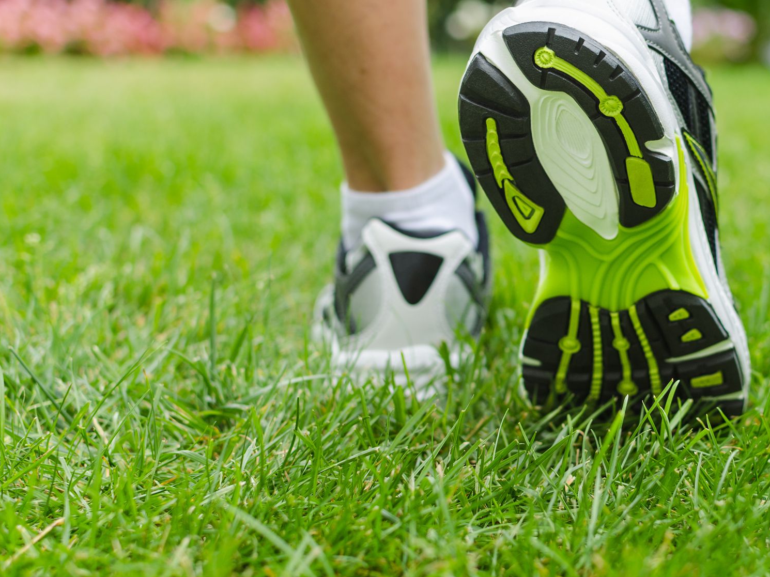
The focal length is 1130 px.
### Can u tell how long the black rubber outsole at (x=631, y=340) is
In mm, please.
Roughly 94mm

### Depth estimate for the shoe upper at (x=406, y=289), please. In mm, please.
Roughly 579mm

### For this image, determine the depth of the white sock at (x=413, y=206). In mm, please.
Roughly 594mm

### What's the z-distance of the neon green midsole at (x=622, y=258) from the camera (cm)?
Roughly 48.1cm

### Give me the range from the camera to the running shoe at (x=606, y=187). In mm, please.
Roughly 463mm

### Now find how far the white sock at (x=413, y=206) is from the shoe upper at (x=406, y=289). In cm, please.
Roughly 4.5cm

